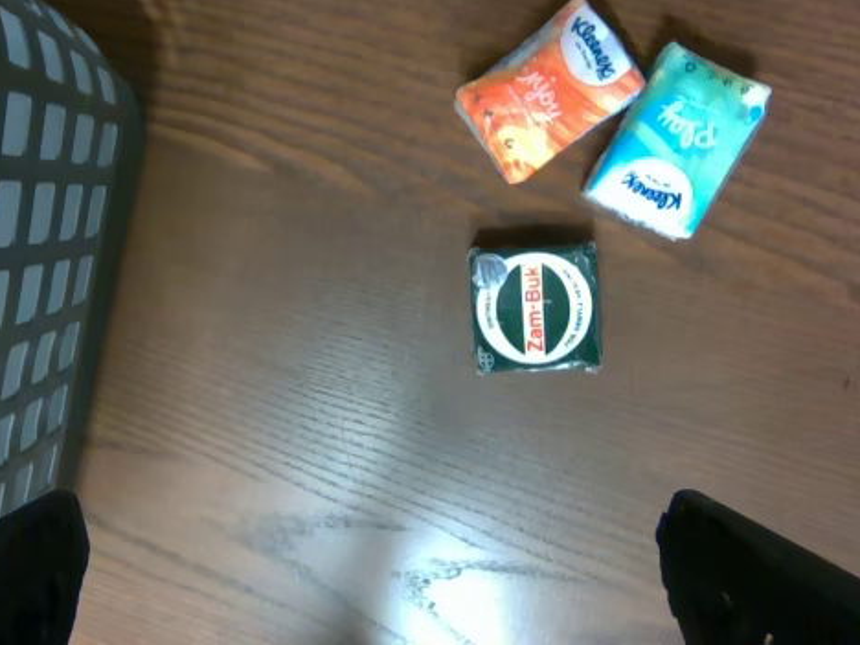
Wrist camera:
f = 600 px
Would a gripper entering from the right border of the photo reach the orange Kleenex pack @ (568, 78) sooner than one entering from the left border?
Yes.

If you trim the photo inward from its left edge, which gets cut off first, the teal tissue pack @ (699, 111) or the orange Kleenex pack @ (568, 78)?
The orange Kleenex pack.

